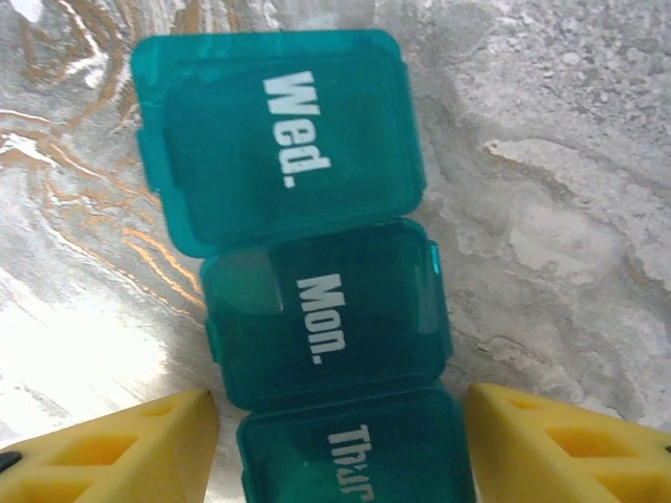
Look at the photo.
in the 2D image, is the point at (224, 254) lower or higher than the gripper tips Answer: Higher
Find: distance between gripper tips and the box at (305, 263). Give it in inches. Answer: Approx. 1.7 inches
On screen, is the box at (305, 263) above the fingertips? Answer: Yes
